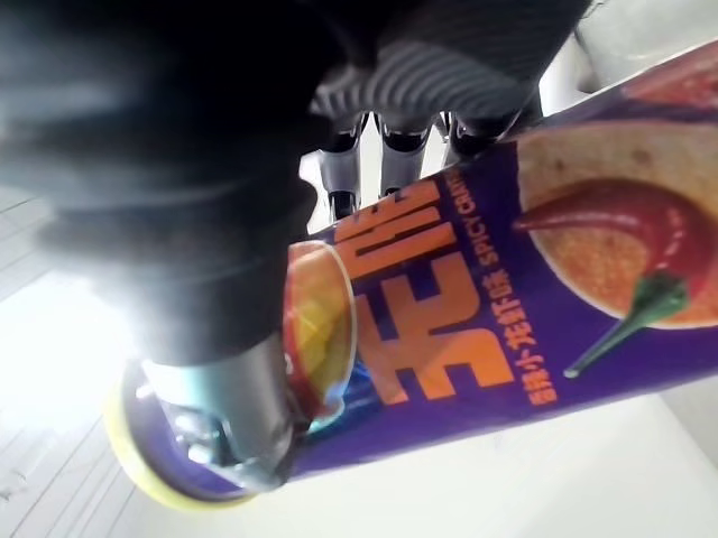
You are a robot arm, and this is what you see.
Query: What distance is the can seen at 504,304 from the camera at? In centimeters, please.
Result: 8.1
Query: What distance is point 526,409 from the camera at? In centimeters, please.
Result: 8.3
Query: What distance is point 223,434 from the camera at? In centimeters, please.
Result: 7.2
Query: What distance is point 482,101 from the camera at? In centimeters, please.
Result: 6.3
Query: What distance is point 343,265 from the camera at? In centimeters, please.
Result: 9.5
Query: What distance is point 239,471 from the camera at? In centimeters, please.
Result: 7.7
